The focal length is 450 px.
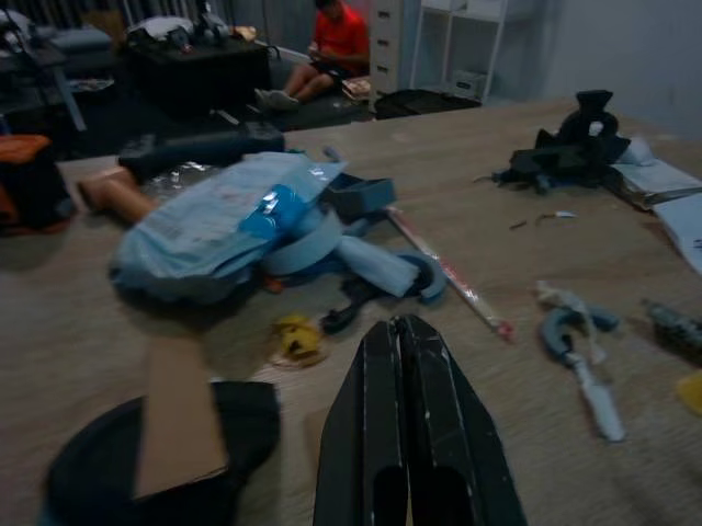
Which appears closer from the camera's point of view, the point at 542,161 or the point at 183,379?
the point at 183,379

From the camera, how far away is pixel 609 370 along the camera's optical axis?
0.299 meters

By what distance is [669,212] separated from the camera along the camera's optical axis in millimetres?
423

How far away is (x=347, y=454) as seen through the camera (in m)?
0.070

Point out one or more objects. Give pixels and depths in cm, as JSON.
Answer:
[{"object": "blue-and-white plastic packet", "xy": [218, 214], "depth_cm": 36.2}]

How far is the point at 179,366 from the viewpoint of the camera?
28.1 cm

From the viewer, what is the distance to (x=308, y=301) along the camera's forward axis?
356 millimetres

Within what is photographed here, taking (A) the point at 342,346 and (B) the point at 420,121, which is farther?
(B) the point at 420,121

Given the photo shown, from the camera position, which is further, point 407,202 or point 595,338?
point 407,202

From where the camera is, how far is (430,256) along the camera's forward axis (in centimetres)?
39.9

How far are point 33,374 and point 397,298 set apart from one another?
26.1 cm

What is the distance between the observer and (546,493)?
9.19 inches

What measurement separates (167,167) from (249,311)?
0.861 ft

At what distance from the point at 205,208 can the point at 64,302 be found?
0.134 meters

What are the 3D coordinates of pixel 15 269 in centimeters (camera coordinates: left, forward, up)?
(29.8, 39.2, -0.6)

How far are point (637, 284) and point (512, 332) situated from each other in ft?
0.433

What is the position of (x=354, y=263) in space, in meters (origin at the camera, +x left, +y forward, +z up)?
(0.000, 0.365, -0.001)

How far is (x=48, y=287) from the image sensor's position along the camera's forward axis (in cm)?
37.1
